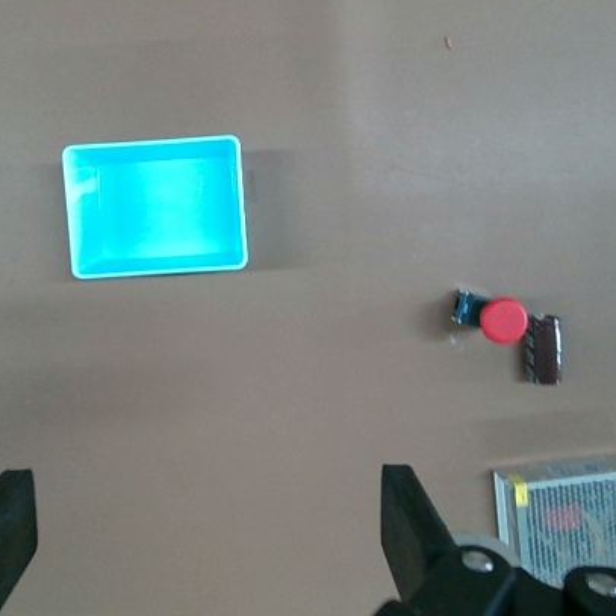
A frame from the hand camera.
### Are my finger tips less than 57 cm off from the red button?
Yes.

